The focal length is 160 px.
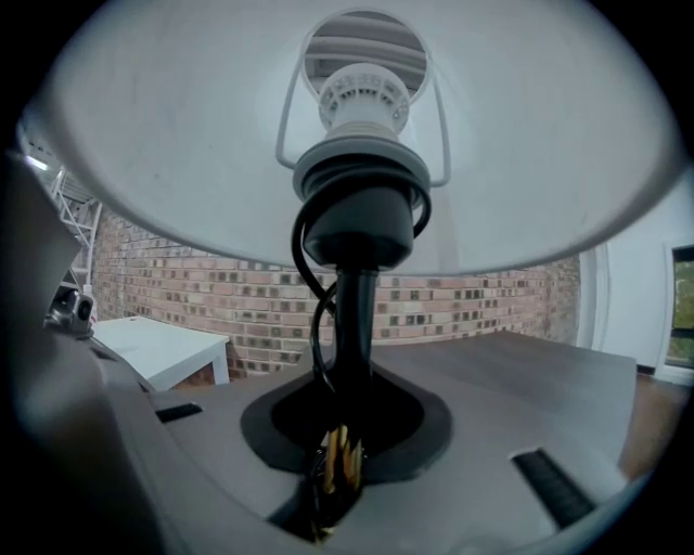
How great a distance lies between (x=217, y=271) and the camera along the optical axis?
0.663m

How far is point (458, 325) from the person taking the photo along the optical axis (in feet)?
2.454

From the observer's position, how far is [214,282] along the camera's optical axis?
25.90 inches

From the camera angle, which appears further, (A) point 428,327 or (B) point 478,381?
(A) point 428,327

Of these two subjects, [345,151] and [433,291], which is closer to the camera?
[345,151]

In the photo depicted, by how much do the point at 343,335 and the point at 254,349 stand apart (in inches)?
31.17

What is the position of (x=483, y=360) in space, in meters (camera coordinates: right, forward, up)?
(0.495, 0.461, -0.319)

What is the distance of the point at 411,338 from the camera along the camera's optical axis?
722mm

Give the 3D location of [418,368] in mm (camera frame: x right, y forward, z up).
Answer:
(231, 481, -315)

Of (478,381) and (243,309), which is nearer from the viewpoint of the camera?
(478,381)

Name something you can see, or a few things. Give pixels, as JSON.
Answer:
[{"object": "bulb", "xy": [364, 97]}]

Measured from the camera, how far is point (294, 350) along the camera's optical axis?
0.674 m

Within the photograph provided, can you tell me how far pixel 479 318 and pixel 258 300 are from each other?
1.157 metres

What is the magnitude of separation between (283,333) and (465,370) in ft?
2.371

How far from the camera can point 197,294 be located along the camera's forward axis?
25.37 inches

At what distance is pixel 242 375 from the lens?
63.9 centimetres

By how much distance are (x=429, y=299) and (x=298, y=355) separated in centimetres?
66.9

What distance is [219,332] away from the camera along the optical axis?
0.644m
